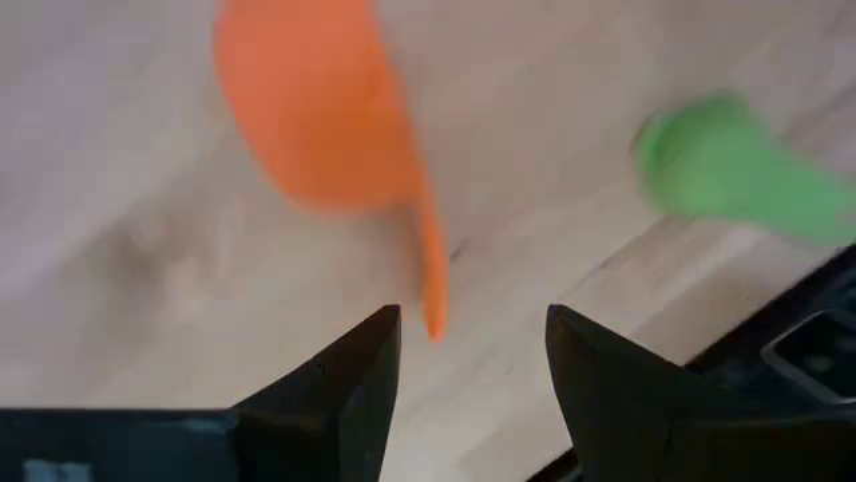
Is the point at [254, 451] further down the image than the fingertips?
Yes.
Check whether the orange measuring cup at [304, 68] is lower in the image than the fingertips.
No.
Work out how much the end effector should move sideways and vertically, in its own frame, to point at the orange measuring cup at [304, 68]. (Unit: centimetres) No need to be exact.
It's 6 centimetres to the left and 6 centimetres up in the gripper's frame.
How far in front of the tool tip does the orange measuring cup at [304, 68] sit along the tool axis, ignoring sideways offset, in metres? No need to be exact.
Around 0.07 metres to go.
